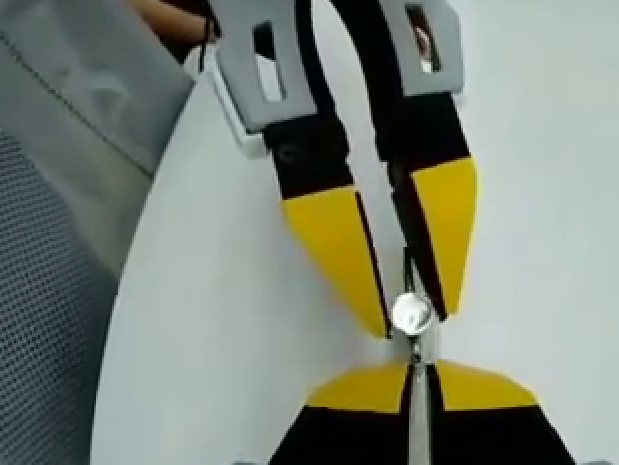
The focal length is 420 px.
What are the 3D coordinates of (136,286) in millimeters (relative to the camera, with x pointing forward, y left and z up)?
(220, 96, -31)

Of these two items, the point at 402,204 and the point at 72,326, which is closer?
the point at 402,204

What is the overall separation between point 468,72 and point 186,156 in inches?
7.97

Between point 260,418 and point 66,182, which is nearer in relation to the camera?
point 260,418

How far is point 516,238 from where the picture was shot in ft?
0.63

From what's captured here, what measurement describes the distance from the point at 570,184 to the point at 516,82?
0.09 meters

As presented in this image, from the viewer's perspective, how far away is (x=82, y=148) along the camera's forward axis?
0.819 feet

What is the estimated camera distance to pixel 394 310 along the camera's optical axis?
0.12 metres

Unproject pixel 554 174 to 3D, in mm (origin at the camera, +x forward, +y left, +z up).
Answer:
(208, -137, 31)

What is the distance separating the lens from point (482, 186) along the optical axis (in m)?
0.21

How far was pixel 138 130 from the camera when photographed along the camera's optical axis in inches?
11.20

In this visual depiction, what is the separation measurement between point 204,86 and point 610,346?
12.39 inches

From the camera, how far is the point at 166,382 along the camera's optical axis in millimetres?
188

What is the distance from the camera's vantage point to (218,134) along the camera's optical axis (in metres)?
0.27

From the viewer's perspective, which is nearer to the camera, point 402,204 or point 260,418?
point 402,204

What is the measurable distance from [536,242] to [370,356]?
0.326 feet

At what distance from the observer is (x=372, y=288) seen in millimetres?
115

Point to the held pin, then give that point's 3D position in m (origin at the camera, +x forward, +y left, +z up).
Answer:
(414,316), at (0.119, -0.030, -0.025)
